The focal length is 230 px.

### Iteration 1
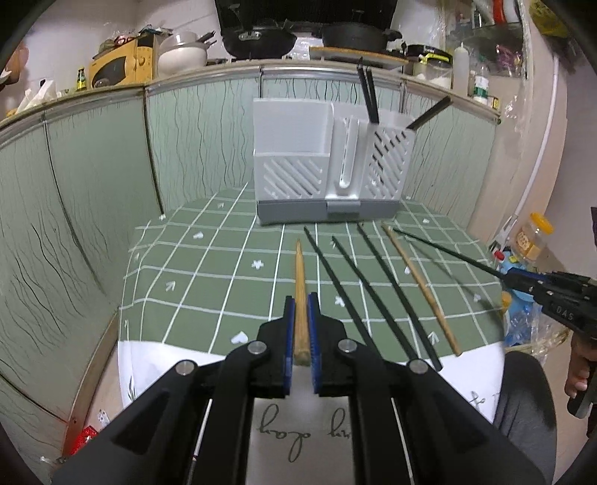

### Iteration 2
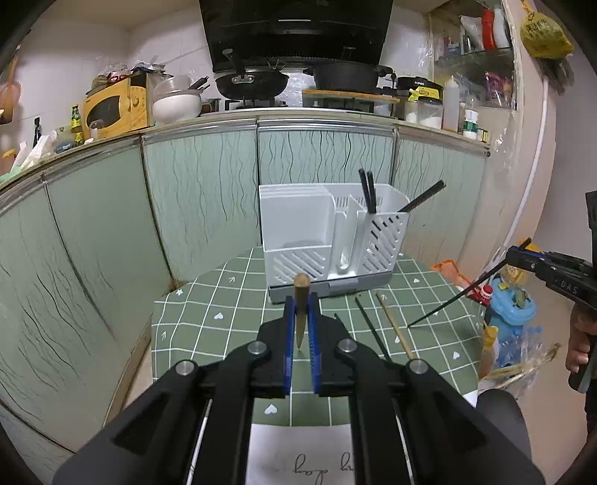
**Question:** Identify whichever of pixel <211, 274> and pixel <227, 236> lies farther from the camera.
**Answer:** pixel <227, 236>

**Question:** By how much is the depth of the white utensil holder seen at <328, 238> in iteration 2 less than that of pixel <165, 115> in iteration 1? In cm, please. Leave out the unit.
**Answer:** 26.7

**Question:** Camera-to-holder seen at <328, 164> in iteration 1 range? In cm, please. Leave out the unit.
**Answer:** 30.7

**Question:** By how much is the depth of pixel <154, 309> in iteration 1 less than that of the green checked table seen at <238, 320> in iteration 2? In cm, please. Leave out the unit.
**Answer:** 14.8

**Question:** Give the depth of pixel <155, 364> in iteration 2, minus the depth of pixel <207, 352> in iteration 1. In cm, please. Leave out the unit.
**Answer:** 11.9

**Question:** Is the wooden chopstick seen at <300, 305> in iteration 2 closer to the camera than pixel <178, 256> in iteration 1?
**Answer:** yes

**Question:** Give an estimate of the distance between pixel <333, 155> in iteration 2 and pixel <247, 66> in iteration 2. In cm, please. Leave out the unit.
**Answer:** 52.7

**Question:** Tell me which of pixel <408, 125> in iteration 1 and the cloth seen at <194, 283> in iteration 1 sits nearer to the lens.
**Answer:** cloth seen at <194, 283> in iteration 1

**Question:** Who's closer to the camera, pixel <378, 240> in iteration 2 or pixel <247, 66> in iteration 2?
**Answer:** pixel <378, 240> in iteration 2

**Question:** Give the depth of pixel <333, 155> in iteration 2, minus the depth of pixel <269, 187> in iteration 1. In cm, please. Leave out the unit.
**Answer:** 38.0

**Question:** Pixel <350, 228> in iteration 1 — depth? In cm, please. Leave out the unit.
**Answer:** 35.1

